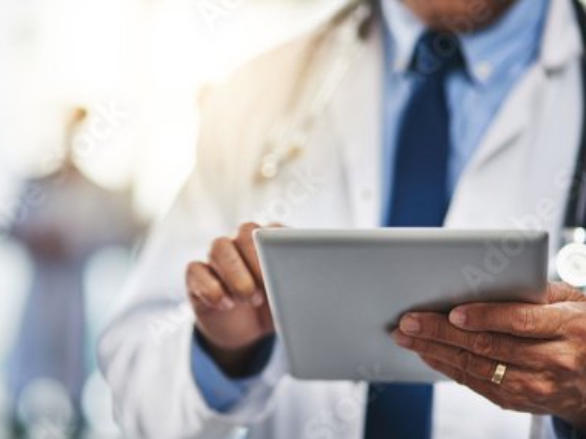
Behind the digital tablet at (x=384, y=288), at a greater camera distance, sits the stethoscope chest piece at (x=577, y=262), by 151 mm.
The distance from the camera to the surface at (x=459, y=76) is 1096 mm.
From the stethoscope chest piece at (x=577, y=262) to the digital tablet at (x=384, y=288) it is 240 mm.
From the look of it, the surface at (x=224, y=401) is 1024 mm from the camera.
From the look of it, the surface at (x=569, y=108) is 1058 mm from the camera.
From the viewpoint of this photo, the surface at (x=438, y=306) is 851 mm away.
The surface at (x=224, y=401) and the surface at (x=459, y=76) are 383 mm apart.
